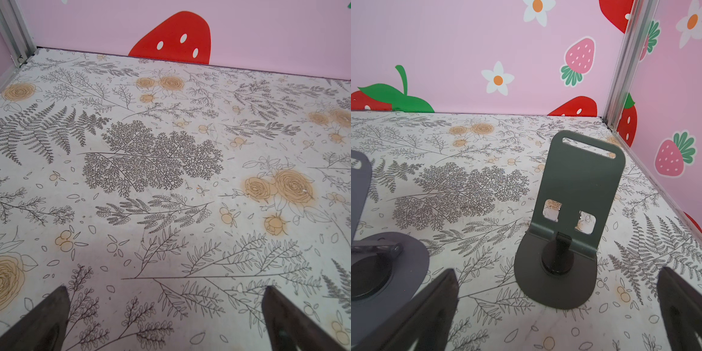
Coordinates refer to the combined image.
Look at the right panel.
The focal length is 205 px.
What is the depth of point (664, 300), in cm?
8.9
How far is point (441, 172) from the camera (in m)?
0.278
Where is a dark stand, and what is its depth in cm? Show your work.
Location: (580, 188)
Endpoints: (545, 305), (594, 138)
Span in the image = sqrt((594 - 545)^2 + (305 - 138)^2) = 174 px
Real span ≈ 14.1 cm
Depth = focal length * real span / span in the image = 205 * 14.1 / 174 = 16.6 cm
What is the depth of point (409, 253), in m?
0.191
